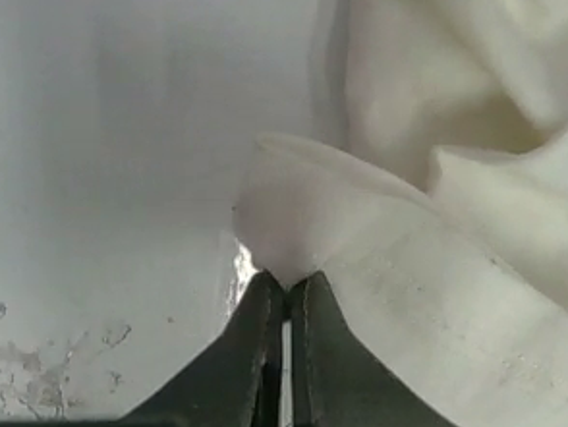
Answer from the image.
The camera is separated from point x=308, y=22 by 15.6 cm.
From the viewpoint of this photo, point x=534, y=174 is 16.2 cm away.
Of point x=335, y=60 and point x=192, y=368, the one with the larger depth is point x=335, y=60.
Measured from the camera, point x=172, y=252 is 16.6 cm away.
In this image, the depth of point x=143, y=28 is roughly 14.6 cm.
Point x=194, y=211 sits 16.3 cm from the camera.
